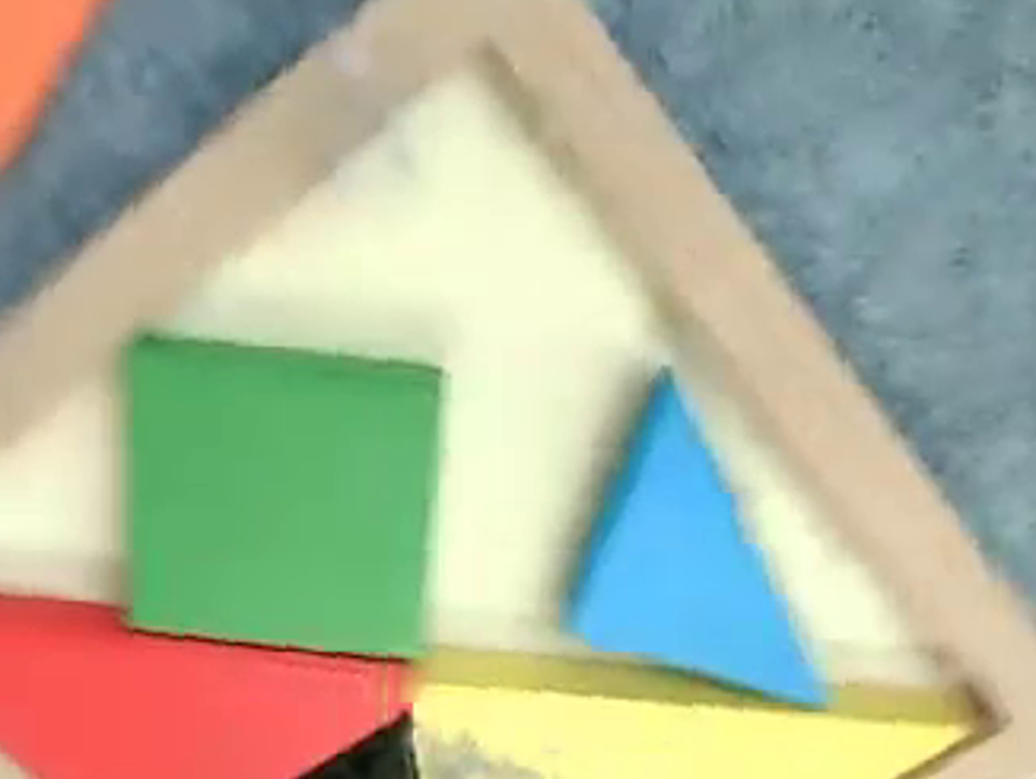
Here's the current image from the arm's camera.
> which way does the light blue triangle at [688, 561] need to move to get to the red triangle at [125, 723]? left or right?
left
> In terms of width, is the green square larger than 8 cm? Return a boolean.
False
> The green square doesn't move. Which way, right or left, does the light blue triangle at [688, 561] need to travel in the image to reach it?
left
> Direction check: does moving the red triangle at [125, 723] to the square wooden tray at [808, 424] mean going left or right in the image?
right
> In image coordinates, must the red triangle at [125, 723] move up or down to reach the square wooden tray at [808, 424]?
up
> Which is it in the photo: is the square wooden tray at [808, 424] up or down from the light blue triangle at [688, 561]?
up
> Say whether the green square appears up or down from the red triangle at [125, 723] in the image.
up
